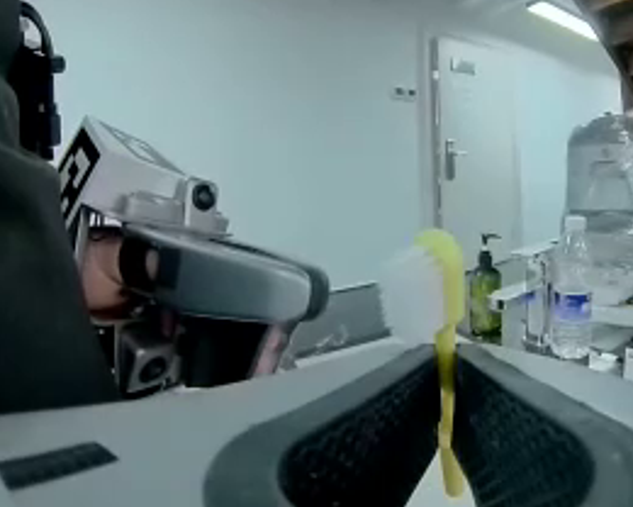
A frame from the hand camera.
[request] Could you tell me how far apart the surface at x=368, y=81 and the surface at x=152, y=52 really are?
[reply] 1.43m
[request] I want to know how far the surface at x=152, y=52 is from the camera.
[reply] 2.09m
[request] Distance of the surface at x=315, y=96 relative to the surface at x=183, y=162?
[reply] 0.93m
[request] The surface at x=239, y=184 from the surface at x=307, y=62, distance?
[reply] 0.92m
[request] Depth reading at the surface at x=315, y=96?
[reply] 2.36m
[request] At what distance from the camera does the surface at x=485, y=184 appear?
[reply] 2.82m
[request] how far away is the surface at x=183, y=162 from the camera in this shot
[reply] 2.24m
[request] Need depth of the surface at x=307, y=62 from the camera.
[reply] 2.31m
